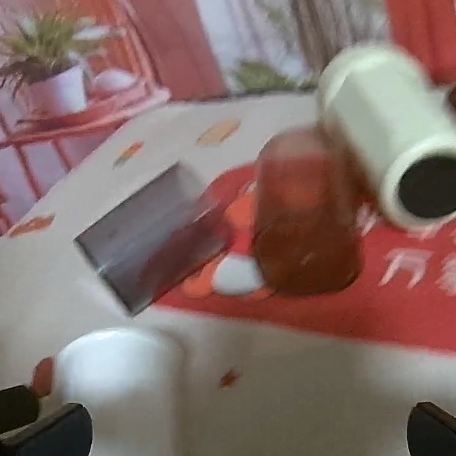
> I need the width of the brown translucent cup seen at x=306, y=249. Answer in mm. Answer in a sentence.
Measured across, the brown translucent cup seen at x=306, y=249 comes to 59 mm.
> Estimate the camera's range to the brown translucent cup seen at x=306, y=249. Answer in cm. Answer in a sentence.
From the viewpoint of this photo, the brown translucent cup seen at x=306, y=249 is 27.2 cm away.
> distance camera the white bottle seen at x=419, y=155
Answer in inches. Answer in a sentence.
The white bottle seen at x=419, y=155 appears at a camera distance of 10.4 in.
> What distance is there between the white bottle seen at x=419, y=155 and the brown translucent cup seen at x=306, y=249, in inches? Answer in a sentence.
The distance separating the white bottle seen at x=419, y=155 and the brown translucent cup seen at x=306, y=249 is roughly 3.4 in.
